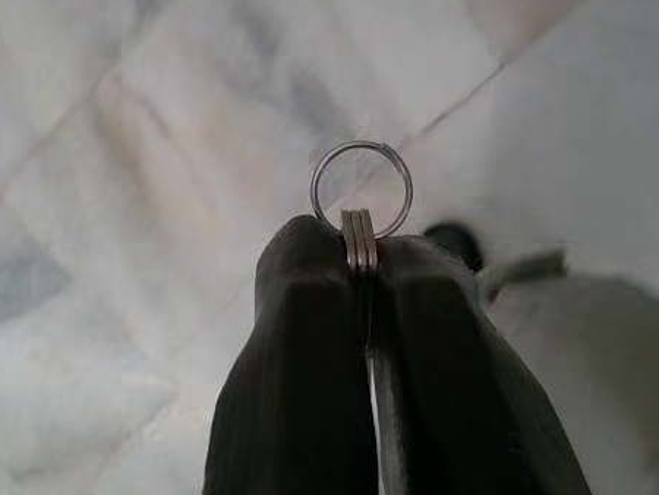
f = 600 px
nearer the camera? the surface at [324, 276] or the surface at [122, 131]
=> the surface at [324, 276]
Estimate the camera's range to the surface at [259, 185].
=> roughly 659 millimetres
How much distance separates the camera from the surface at [182, 50]?
=> roughly 650 millimetres
What's the range from the camera to the surface at [44, 268]?
=> roughly 697 millimetres
For this image, determine the depth of the surface at [552, 227].
=> roughly 631 millimetres
What is the distance between the camera and the surface at [208, 40]?
=> roughly 645 millimetres
